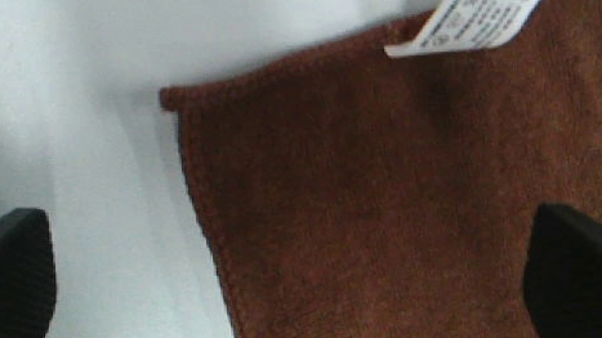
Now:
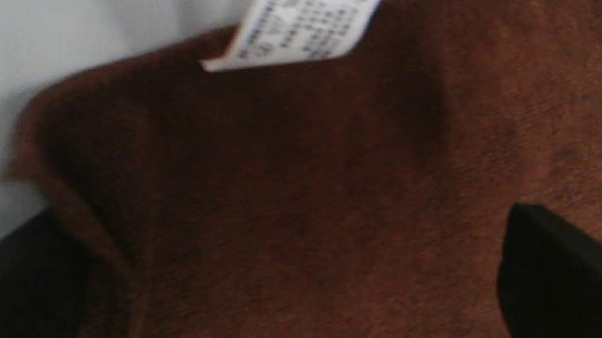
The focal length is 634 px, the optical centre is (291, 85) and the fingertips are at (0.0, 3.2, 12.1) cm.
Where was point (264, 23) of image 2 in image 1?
[446, 19]
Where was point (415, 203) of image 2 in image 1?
[560, 179]
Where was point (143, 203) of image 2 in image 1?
[332, 166]
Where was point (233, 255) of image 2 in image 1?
[406, 215]
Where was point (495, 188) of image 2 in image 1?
out of view
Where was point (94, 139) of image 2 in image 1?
[296, 110]
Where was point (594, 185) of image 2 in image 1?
out of view
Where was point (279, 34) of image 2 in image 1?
[455, 27]
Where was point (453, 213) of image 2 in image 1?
[592, 190]
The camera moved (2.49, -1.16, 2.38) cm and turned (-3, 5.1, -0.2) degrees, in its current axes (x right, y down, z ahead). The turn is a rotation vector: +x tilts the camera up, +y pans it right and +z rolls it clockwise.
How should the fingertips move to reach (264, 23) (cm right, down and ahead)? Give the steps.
Same point in image 1: (446, 19)
Lens distortion: small
Without the rotation = (446, 19) rotated by (3, -5.1, 0.2) degrees = (388, -13)
Shift in x = 388 - 264 = 124 px
Pixels from centre = 388 - 291 = 97 px
Depth = (focal length * move right - pixels from centre * move ahead) / shift = (634 * 2.49 - 97 * 2.38) / 124 = (1578.66 - 230.86) / 124 = 1347.8 / 124 = 10.9 cm
Right of the camera = (x - centre x) * depth / focal length = (264 - 291) * 10.9 / 634 = -0.5 cm
Down from the camera = (y - centre y) * depth / focal length = (23 - 85) * 10.9 / 634 = -1.1 cm
Offset = (right, down, depth) - fingertips = (-0.5, -1.1, 10.9) - (0.0, 3.2, 12.1) = (-0.5, -4.3, -1.2) cm
Between the fingers? no
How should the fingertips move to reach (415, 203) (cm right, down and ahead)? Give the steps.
Same point in image 1: (560, 179)
Lens distortion: small
Without the rotation = (560, 179) rotated by (3, -5.1, 0.2) degrees = (494, 144)
Shift in x = 494 - 415 = 79 px
Pixels from centre = 494 - 291 = 203 px
Depth = (focal length * move right - pixels from centre * move ahead) / shift = (634 * 2.49 - 203 * 2.38) / 79 = (1578.66 - 483.14) / 79 = 1095.52 / 79 = 13.9 cm
Right of the camera = (x - centre x) * depth / focal length = (415 - 291) * 13.9 / 634 = 2.7 cm
Down from the camera = (y - centre y) * depth / focal length = (203 - 85) * 13.9 / 634 = 2.6 cm
Offset = (right, down, depth) - fingertips = (2.7, 2.6, 13.9) - (0.0, 3.2, 12.1) = (2.7, -0.6, 1.8) cm
Between the fingers? no
